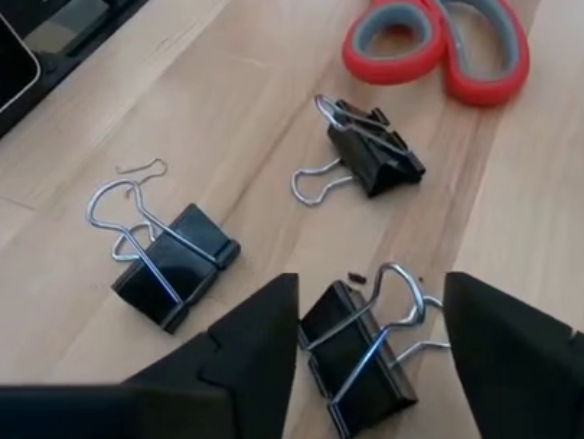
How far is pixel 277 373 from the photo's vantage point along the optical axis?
8.3cm

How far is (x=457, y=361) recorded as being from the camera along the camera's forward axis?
0.09 m

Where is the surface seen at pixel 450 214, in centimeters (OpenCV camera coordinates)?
(5.0, -0.2, 14.3)

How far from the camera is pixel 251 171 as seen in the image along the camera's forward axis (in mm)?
167

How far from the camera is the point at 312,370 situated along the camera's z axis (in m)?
0.12

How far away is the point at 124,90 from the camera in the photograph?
0.21 metres

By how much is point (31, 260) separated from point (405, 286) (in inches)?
4.83

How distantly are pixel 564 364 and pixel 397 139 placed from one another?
0.351 ft

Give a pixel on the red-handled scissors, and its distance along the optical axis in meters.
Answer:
(441, 39), 0.168 meters

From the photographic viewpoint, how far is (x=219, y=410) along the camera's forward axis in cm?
5.5

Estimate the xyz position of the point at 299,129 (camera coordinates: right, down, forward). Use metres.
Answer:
(0.003, -0.034, 0.175)

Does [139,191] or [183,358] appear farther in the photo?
[139,191]

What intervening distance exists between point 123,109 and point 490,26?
0.15 metres

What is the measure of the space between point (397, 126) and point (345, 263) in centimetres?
5.9

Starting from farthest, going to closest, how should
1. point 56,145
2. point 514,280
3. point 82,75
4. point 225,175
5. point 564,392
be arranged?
point 82,75
point 56,145
point 225,175
point 514,280
point 564,392

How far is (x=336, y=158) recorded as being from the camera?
0.537 feet

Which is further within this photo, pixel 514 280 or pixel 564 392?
pixel 514 280

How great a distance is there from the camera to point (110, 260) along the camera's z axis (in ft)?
0.51
